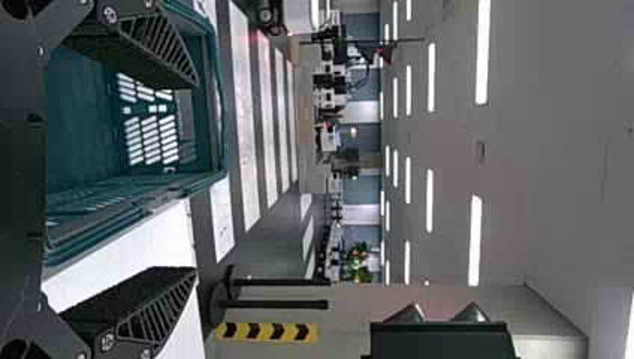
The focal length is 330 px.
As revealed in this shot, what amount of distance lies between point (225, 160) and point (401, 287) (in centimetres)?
298.5

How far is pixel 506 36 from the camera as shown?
3286 mm

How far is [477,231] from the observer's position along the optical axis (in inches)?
160.57

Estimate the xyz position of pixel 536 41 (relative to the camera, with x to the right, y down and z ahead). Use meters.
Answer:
(1.887, -1.182, 2.769)

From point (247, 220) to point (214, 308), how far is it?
1.072m

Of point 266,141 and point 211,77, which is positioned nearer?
point 211,77

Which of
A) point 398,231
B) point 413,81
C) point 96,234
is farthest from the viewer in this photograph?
point 398,231

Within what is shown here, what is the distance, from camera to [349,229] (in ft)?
42.353

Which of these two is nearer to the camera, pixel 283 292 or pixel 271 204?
pixel 283 292

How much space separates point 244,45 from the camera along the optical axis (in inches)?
132.49

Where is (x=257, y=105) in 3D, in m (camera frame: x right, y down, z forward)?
(-0.705, -0.865, 3.865)

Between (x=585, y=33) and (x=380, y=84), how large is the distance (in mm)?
10246

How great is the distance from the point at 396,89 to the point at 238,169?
26.372ft

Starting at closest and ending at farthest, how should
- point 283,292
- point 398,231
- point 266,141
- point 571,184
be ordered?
point 571,184 → point 283,292 → point 266,141 → point 398,231

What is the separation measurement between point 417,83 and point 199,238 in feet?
21.046

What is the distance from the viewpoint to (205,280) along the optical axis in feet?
7.820

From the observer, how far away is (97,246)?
0.213 metres

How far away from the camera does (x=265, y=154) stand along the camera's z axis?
4128 millimetres

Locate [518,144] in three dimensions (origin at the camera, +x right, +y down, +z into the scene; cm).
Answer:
(193.7, -32.5, 310.6)

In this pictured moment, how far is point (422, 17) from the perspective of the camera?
6739 mm

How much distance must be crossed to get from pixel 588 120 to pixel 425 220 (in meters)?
4.787

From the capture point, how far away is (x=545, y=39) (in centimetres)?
264.5

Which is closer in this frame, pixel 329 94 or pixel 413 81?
pixel 413 81
